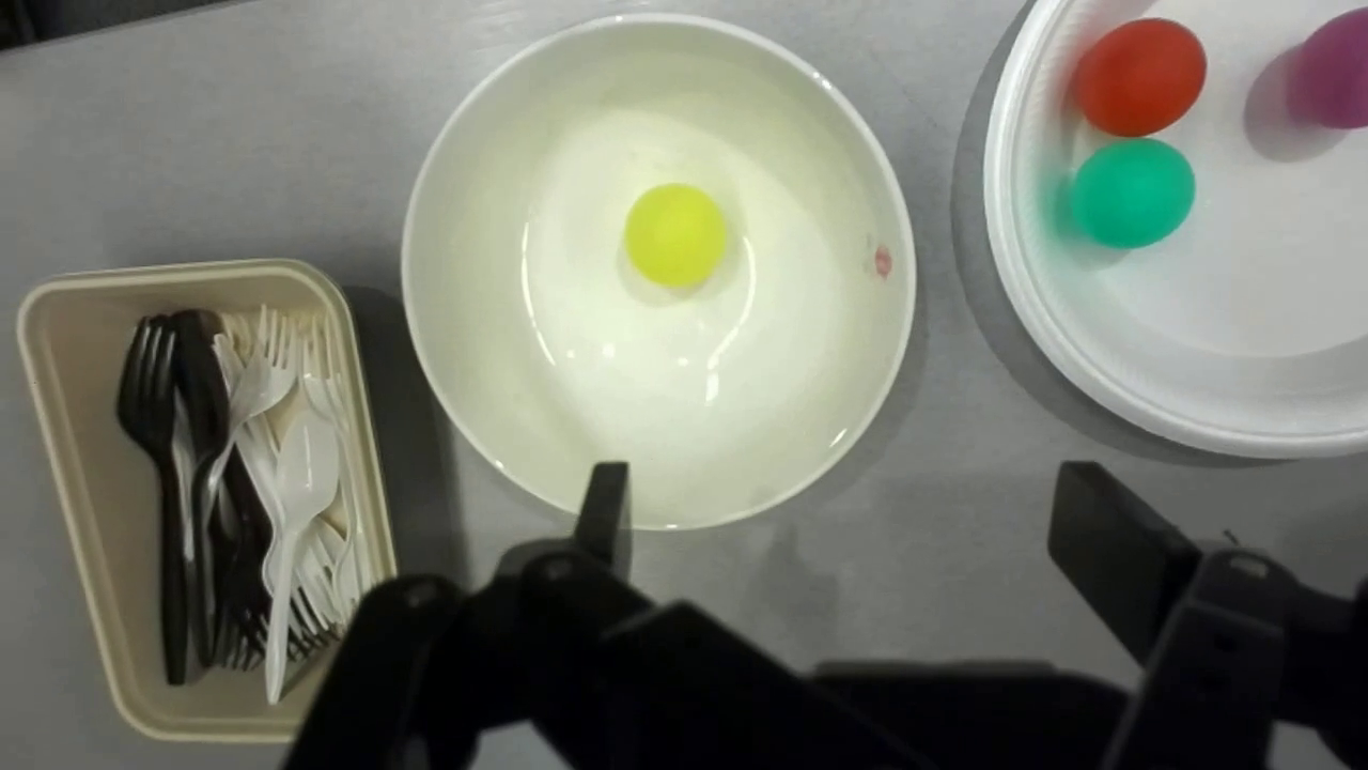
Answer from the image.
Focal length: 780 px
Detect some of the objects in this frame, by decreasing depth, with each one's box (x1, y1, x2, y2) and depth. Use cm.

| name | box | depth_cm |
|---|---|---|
| white plastic spoon | [265, 410, 341, 705] | 37.2 |
| black plastic fork | [116, 317, 189, 686] | 36.6 |
| white plastic fork | [202, 306, 296, 510] | 36.5 |
| beige rectangular container | [18, 260, 397, 742] | 34.8 |
| white bowl | [403, 15, 916, 528] | 32.6 |
| white plate | [984, 0, 1368, 457] | 30.8 |
| yellow ball | [625, 184, 727, 287] | 29.2 |
| green egg | [1071, 139, 1195, 249] | 27.2 |
| red egg | [1072, 19, 1208, 137] | 26.5 |

